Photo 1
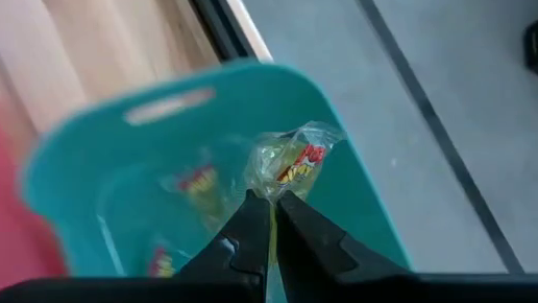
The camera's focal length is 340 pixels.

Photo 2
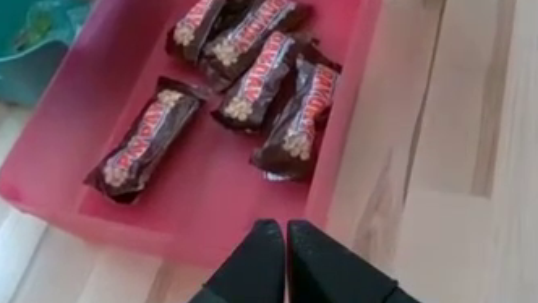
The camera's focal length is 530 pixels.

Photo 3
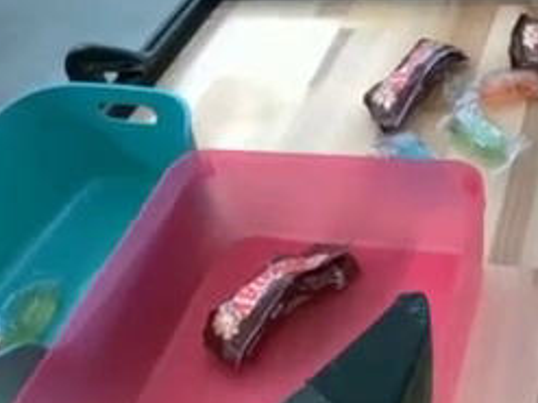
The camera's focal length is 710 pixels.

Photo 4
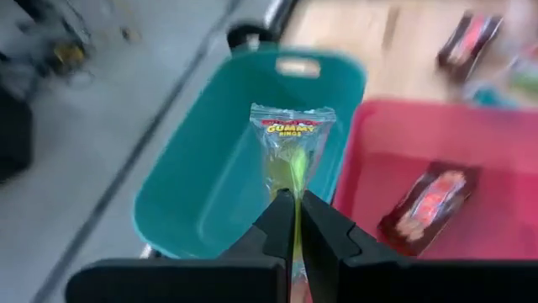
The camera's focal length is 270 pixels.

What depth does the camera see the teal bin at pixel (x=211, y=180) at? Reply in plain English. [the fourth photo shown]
Estimated at 28.5 cm.
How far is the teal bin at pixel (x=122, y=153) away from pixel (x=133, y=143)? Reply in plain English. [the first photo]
roughly 0.9 cm
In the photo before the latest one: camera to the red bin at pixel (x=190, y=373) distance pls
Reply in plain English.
It's about 40.4 cm away.
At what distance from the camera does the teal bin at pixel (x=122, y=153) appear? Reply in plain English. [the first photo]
Estimated at 18.2 cm.
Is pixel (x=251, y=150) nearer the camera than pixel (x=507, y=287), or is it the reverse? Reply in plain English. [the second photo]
Looks like pixel (x=507, y=287).
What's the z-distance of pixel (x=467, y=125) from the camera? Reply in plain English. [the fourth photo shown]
Depth: 21.2 cm.
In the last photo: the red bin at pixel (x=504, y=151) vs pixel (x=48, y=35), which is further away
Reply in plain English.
I'd go with pixel (x=48, y=35).
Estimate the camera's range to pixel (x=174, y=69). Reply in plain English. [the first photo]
24.1 cm, roughly.
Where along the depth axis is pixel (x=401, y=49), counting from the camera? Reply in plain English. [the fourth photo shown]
Depth: 32.7 cm.
